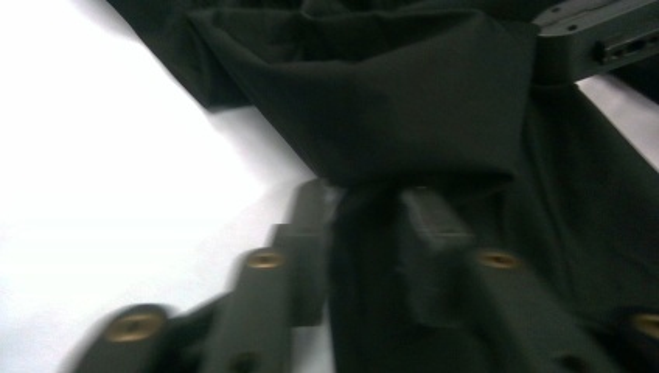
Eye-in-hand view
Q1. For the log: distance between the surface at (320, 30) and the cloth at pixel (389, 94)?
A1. 5.2 centimeters

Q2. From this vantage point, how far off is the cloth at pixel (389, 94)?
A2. 9.1 centimeters

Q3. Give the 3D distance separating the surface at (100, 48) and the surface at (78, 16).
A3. 2.3 centimeters

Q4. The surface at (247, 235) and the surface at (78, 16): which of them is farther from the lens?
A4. the surface at (78, 16)

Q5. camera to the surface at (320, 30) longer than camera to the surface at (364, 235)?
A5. yes

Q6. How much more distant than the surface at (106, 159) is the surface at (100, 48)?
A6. 2.4 centimeters

